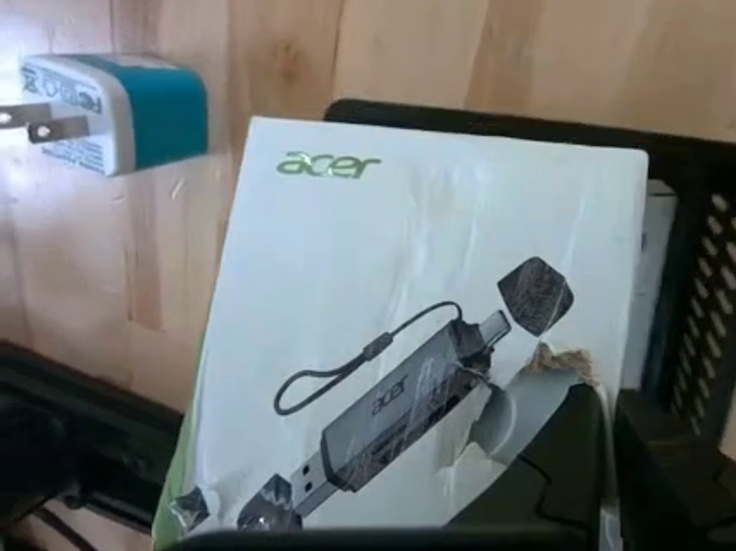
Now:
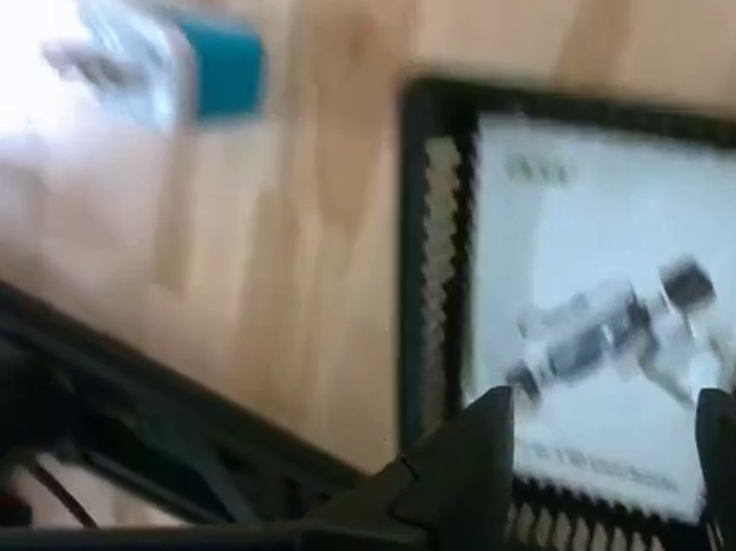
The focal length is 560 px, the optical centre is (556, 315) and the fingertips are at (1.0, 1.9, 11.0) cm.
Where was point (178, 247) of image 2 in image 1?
[150, 284]
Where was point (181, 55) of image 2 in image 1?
[118, 103]
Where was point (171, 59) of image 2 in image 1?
[108, 108]
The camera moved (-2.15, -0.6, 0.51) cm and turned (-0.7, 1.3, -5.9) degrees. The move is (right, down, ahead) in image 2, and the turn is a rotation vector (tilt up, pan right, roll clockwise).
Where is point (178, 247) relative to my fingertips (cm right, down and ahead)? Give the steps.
Same point in image 1: (150, 284)
Lens distortion: small
With the camera's turn undone = (150, 284) rotated by (0.7, -1.3, 5.9) degrees = (136, 234)
Disparity in x = 136 - 178 = -42 px
Pixels from centre = 136 - 556 = -420 px
Depth = (focal length * move right - pixels from centre * move ahead) / disparity = (560 * (-2.15) - (-420) * 0.51) / (-42) = (-1204 - (-214.2)) / (-42) = -989.8 / (-42) = 23.6 cm
Right of the camera: about -16.2 cm
Down from the camera: about -2.9 cm
From the fingertips = (right, down, depth) - fingertips = (-16.2, -2.9, 23.6) - (1.0, 1.9, 11.0) = (-17.2, -4.8, 12.6) cm
Between the fingers? no
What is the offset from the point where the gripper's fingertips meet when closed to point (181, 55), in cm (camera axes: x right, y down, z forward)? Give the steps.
Same point in image 1: (118, 103)
Lens distortion: small
With the camera's turn undone = (118, 103) rotated by (0.7, -1.3, 5.9) degrees = (120, 46)
Disparity in x = 120 - 181 = -61 px
Pixels from centre = 120 - 556 = -436 px
Depth = (focal length * move right - pixels from centre * move ahead) / disparity = (560 * (-2.15) - (-436) * 0.51) / (-61) = (-1204 - (-222.36)) / (-61) = -981.64 / (-61) = 16.1 cm
Right of the camera: about -11.0 cm
Down from the camera: about -7.5 cm
From the fingertips = (right, down, depth) - fingertips = (-11.0, -7.5, 16.1) - (1.0, 1.9, 11.0) = (-12.0, -9.4, 5.1) cm
Between the fingers? no
